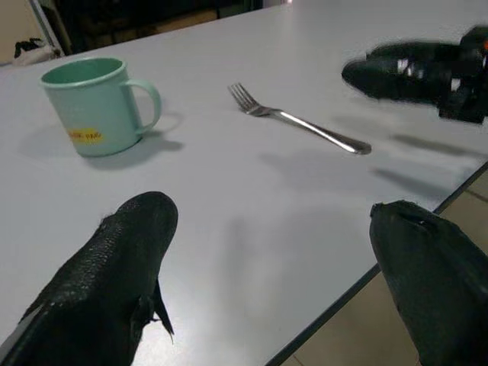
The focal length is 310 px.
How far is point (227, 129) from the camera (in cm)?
34.2
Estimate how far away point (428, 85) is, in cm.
19.7
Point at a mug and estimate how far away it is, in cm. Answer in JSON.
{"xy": [88, 91], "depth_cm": 27.0}
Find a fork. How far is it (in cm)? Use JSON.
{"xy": [248, 104], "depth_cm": 38.0}
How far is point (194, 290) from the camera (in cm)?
19.7
